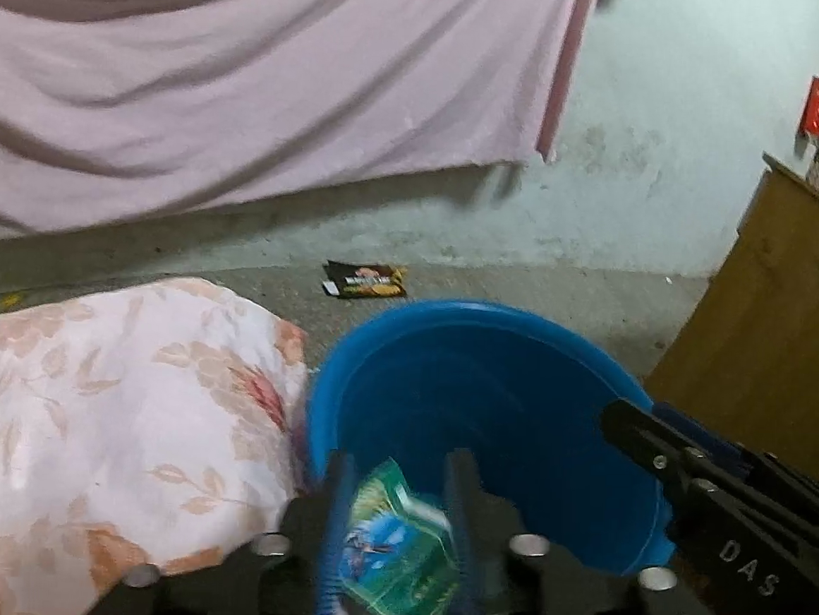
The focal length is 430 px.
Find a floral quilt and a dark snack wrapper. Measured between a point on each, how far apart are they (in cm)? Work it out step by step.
Floral quilt: pixel (75, 385), depth ~ 17.5 cm
Dark snack wrapper: pixel (367, 280), depth ~ 115.7 cm
Gap in the image plane ~ 22.8 cm
Depth gap = 115.7 - 17.5 = 98.2 cm
Straight-line distance = sqrt(gap in the image plane**2 + depth gap**2) = sqrt(22.8**2 + 98.2**2) = 100.8 cm
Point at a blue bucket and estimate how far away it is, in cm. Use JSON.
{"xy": [462, 308], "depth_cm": 35.3}
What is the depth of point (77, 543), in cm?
12.3
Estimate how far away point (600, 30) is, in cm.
86.4
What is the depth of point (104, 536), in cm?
12.8
